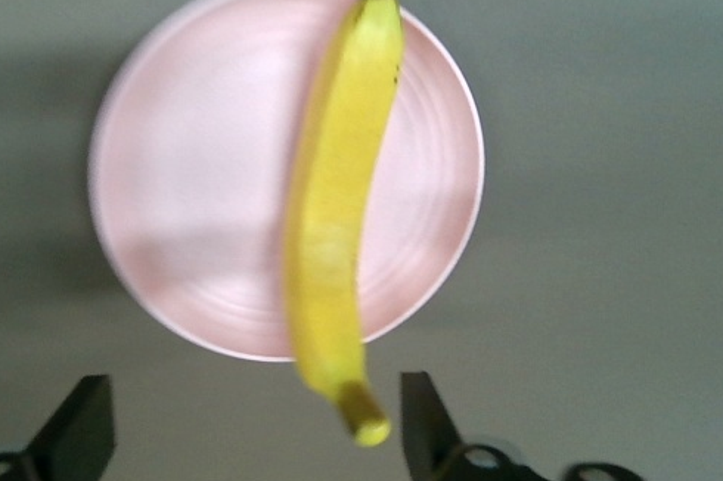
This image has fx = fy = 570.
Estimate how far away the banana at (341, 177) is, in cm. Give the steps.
True size ~ 20.1 cm
Edge pixels: (333, 406), (348, 11)
Size in the image = sqrt((348 - 333)**2 + (406 - 11)**2) = 395 px
Depth = focal length * true size / size in the image = 570 * 20.1 / 395 = 29.0 cm
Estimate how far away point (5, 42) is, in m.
0.269
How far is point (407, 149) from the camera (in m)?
0.305
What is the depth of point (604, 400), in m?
0.385
